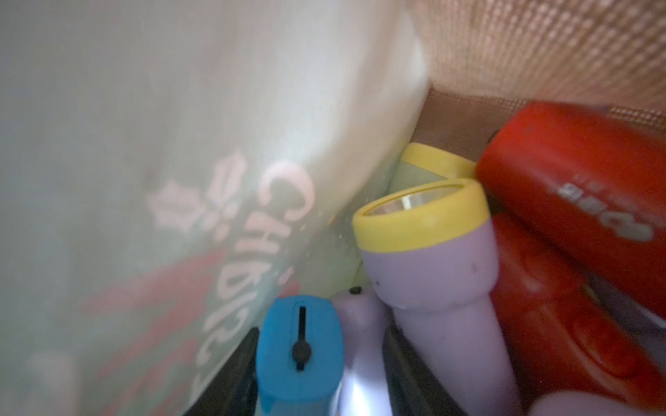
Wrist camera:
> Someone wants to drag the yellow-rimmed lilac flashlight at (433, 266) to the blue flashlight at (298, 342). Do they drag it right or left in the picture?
left
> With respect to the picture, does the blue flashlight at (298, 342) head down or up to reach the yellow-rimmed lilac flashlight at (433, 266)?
up
